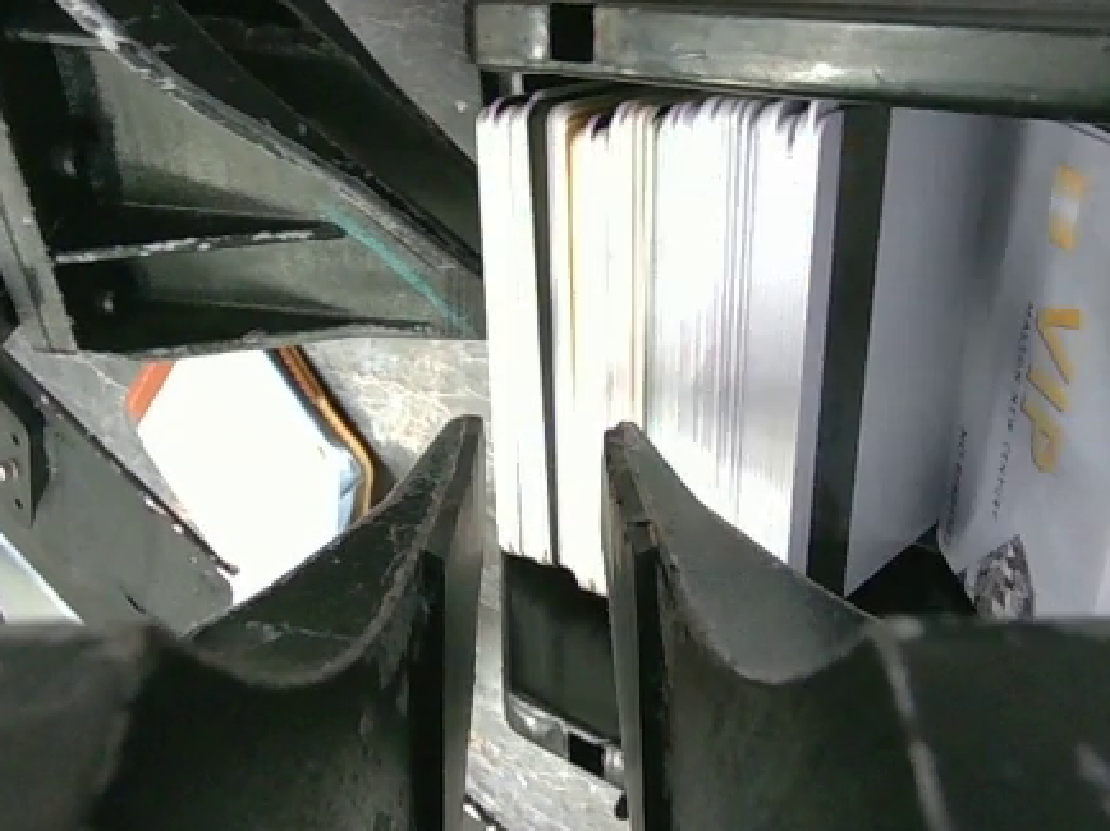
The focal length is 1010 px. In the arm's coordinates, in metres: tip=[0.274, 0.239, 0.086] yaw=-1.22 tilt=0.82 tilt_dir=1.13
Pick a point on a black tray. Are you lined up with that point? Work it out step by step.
Black tray: pixel (840, 24)
Spot straight below the gripper: (603, 402)
Gap right in the image ≈ 0.042 m
Gap up in the image ≈ 0.060 m
Image right, in the arm's axes = (cos(yaw), sin(yaw)) = (cos(-1.22), sin(-1.22)) = (0.344, -0.939)
Image up, in the arm's axes = (-sin(yaw), cos(yaw)) = (0.939, 0.344)
Move = gap right * image right + gap up * image up = 0.042 * (0.344, -0.939) + 0.060 * (0.939, 0.344) = (0.071, -0.019) m
Goal = tip + move = (0.274, 0.239) + (0.071, -0.019) = (0.345, 0.220) m
Distance to move = sqrt(0.071^2 + (-0.019)^2) = 0.073 m
Lined up (within 0.02 m)? 0.073 >= 0.02, so no
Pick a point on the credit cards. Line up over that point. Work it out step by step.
Credit cards: pixel (712, 295)
Spot straight below the gripper: (603, 402)
Gap right in the image ≈ 0.020 m
Gap up in the image ≈ 0.022 m
Image right, in the arm's axes = (cos(yaw), sin(yaw)) = (cos(-1.22), sin(-1.22)) = (0.344, -0.939)
Image up, in the arm's axes = (-sin(yaw), cos(yaw)) = (0.939, 0.344)
Move = gap right * image right + gap up * image up = 0.020 * (0.344, -0.939) + 0.022 * (0.939, 0.344) = (0.028, -0.011) m
Goal = tip + move = (0.274, 0.239) + (0.028, -0.011) = (0.302, 0.228) m
Distance to move = sqrt(0.028^2 + (-0.011)^2) = 0.030 m
Lined up before the move (within 0.02 m)? 0.030 >= 0.02, so no
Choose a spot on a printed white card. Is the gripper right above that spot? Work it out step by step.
Printed white card: pixel (1070, 372)
Spot straight below the gripper: (603, 402)
Gap right in the image ≈ 0.063 m
Gap up in the image ≈ 0.013 m
Image right, in the arm's axes = (cos(yaw), sin(yaw)) = (cos(-1.22), sin(-1.22)) = (0.344, -0.939)
Image up, in the arm's axes = (-sin(yaw), cos(yaw)) = (0.939, 0.344)
Move = gap right * image right + gap up * image up = 0.063 * (0.344, -0.939) + 0.013 * (0.939, 0.344) = (0.034, -0.055) m
Goal = tip + move = (0.274, 0.239) + (0.034, -0.055) = (0.308, 0.184) m
Distance to move = sqrt(0.034^2 + (-0.055)^2) = 0.065 m
Lined up (within 0.02 m)? 0.065 >= 0.02, so no
